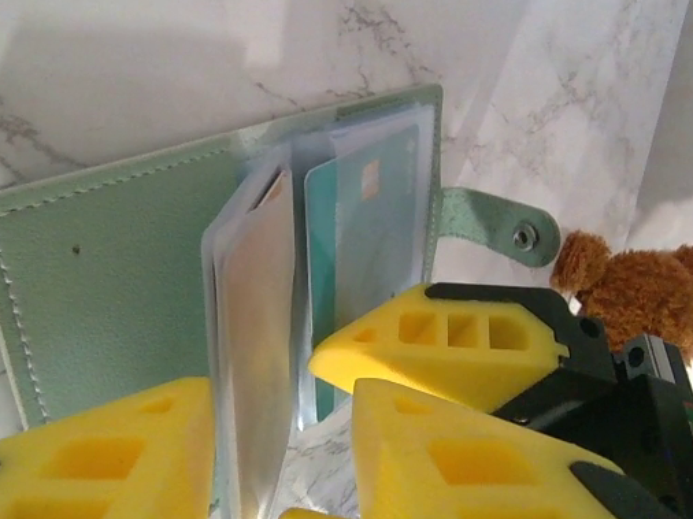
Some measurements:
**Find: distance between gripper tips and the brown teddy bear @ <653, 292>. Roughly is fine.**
Around 41cm

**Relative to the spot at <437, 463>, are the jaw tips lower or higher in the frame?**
Higher

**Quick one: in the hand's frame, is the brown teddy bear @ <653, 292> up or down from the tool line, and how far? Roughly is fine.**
Down by 16cm

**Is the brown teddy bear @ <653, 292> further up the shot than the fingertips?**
Yes

